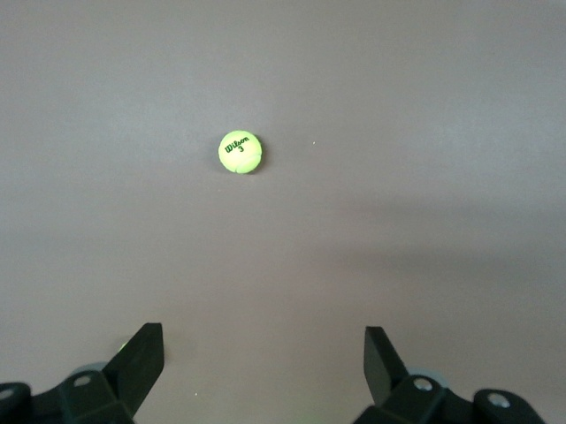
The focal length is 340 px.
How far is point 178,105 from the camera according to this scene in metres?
0.584

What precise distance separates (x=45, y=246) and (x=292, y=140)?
495 millimetres

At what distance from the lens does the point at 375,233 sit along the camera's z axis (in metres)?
0.608

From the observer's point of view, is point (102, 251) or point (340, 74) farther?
point (102, 251)

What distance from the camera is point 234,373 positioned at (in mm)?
658

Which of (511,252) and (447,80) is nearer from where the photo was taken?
(447,80)

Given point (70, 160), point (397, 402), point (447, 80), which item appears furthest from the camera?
point (70, 160)

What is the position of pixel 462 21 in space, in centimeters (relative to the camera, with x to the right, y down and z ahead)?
(28.5, -31.5, 55.0)

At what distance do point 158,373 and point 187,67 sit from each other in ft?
1.759

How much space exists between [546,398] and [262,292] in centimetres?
57.5

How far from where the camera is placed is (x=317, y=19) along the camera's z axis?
55.6 centimetres

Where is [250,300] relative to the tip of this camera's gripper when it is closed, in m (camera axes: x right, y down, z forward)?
(-0.055, 0.095, 0.469)

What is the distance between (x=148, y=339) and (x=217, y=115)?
0.498 meters

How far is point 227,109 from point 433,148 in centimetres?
35.7

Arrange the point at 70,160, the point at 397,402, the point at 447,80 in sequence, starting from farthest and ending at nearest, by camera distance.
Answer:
the point at 70,160 > the point at 447,80 > the point at 397,402

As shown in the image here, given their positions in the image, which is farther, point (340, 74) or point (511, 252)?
point (511, 252)

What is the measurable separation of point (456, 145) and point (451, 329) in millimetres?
336

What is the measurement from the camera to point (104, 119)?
1.939 ft

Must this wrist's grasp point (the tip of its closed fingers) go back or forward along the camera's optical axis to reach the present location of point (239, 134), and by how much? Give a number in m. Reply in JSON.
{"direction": "forward", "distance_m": 0.374}

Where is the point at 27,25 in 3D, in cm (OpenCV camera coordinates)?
(-43.2, -32.0, 57.1)

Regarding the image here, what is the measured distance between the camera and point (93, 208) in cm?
61.6

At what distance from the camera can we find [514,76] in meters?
0.561

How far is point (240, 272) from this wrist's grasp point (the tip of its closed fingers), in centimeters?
46.9

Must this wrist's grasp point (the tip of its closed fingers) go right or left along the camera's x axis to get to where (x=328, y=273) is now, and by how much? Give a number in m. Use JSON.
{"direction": "right", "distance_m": 0.088}

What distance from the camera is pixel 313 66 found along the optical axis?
22.35 inches

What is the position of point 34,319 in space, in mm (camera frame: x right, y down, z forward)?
(-482, 199, 653)

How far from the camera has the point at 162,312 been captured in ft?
2.110
